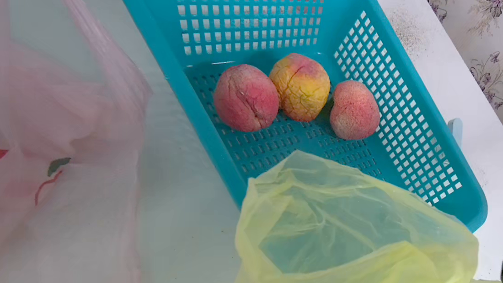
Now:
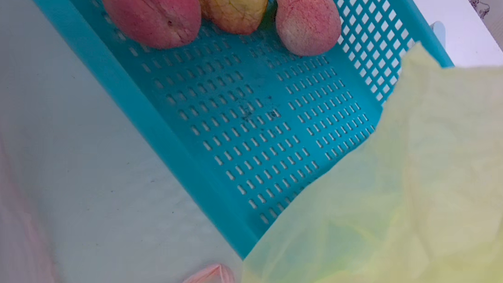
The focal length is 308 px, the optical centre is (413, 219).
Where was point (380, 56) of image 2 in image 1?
[408, 145]
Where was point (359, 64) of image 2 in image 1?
[390, 149]
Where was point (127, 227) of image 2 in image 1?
[198, 266]
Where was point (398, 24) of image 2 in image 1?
[425, 126]
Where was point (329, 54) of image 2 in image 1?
[367, 139]
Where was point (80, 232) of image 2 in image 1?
[166, 266]
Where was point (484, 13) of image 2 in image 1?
[498, 106]
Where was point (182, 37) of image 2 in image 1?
[262, 125]
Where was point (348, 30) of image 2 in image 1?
[384, 123]
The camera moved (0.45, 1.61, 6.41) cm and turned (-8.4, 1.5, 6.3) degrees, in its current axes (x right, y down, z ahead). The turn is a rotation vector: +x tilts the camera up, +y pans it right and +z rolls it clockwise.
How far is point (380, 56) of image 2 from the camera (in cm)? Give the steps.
Match in image 1: (408, 145)
Lens distortion: small, but non-square pixels can throw off triangulation
Depth by eye ~ 34.5 cm
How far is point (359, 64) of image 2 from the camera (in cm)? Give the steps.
Match in image 1: (390, 149)
Lens distortion: small, but non-square pixels can throw off triangulation
Depth by eye ~ 36.2 cm
